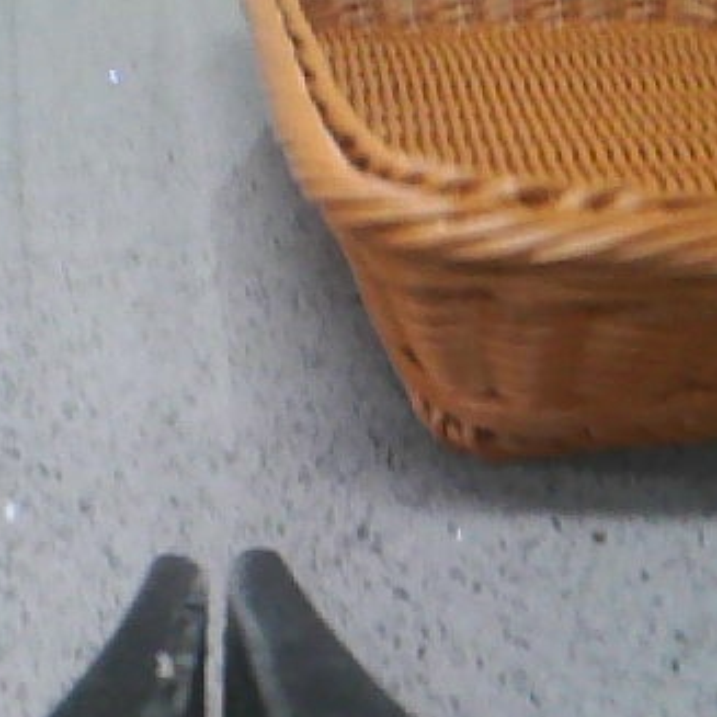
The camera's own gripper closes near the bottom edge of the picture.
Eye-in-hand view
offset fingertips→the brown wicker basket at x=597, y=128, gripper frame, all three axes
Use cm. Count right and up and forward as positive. +13.1, +2.3, +26.4
